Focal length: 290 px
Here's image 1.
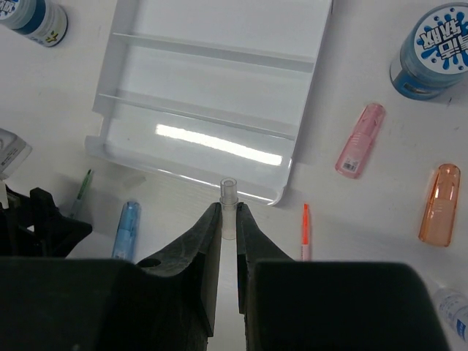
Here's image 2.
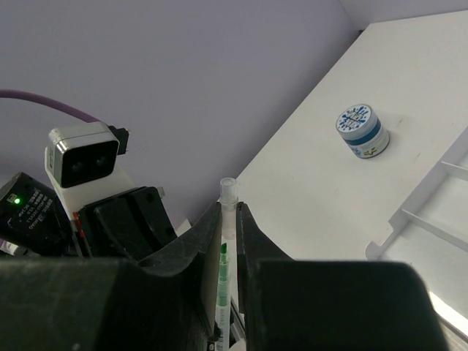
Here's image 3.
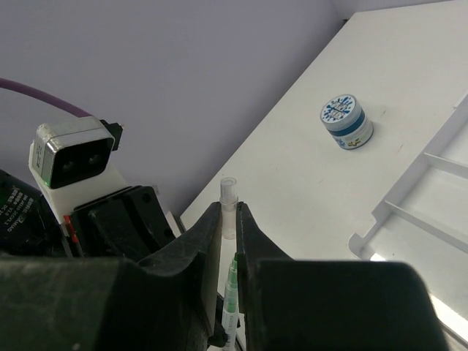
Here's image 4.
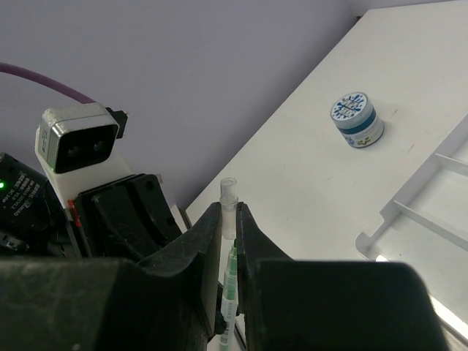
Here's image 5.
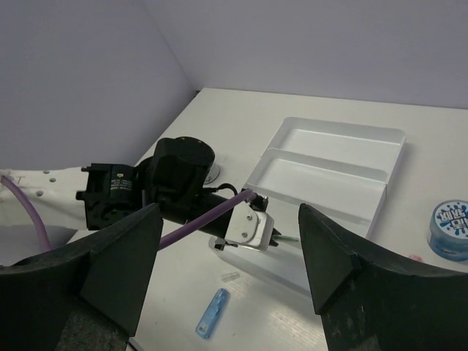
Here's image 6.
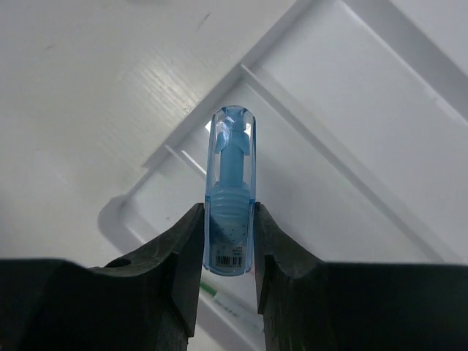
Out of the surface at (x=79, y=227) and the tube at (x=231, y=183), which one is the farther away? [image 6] The surface at (x=79, y=227) is further away.
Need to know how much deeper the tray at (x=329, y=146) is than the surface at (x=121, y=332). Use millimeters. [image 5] Depth difference is 537 millimeters.
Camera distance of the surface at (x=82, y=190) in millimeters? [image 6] 243 millimeters from the camera.
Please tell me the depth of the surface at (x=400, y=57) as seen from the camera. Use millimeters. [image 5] 559 millimeters.
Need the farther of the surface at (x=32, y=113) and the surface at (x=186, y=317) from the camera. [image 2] The surface at (x=32, y=113) is the more distant one.
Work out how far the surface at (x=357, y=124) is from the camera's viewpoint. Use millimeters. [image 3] Estimated at 456 millimeters.
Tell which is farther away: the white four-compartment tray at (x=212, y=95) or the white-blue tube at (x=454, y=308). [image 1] The white four-compartment tray, by depth.
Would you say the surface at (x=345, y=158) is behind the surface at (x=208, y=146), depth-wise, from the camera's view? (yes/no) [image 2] no
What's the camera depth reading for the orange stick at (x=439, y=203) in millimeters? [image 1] It's about 287 millimeters away.
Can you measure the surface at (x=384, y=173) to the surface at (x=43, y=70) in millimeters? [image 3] Looks like 649 millimeters.
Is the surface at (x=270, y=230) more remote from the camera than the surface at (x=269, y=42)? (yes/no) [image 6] no
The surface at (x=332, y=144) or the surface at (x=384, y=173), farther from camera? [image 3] Probably the surface at (x=332, y=144).
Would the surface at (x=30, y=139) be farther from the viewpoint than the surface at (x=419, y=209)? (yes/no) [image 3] yes
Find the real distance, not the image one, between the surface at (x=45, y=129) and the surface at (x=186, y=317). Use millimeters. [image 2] About 694 millimeters.
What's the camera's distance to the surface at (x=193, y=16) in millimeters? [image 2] The surface at (x=193, y=16) sits about 640 millimeters away.
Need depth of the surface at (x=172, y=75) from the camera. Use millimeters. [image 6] Close to 239 millimeters.
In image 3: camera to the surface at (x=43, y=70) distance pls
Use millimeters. About 558 millimeters.
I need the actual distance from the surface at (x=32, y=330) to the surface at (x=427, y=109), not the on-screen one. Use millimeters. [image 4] Close to 535 millimeters.
